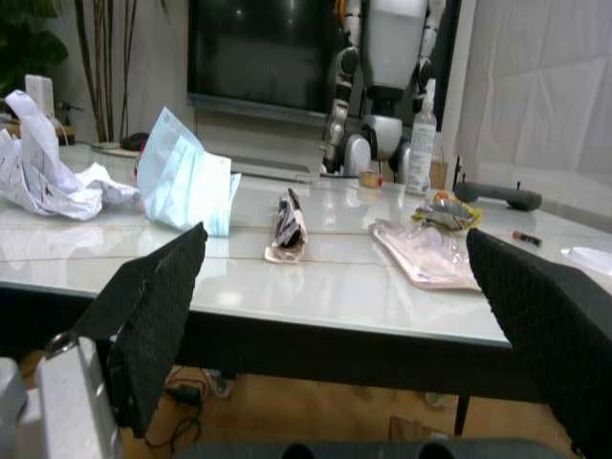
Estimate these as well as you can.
Would you say the surface at (488, 213) sits under 20in away from the camera? (yes/no) no
Would you say the mask at (186, 183) sits under 19in away from the camera? (yes/no) yes
Would you say the surface at (258, 289) sits under 4.9in away from the camera? (yes/no) no
Would you say the surface at (380, 150) sits under 29in away from the camera? (yes/no) no
Would you say the surface at (46, 71) sits under 230in away from the camera? (yes/no) yes
Would you say the surface at (122, 253) sits under 20in away from the camera? (yes/no) yes
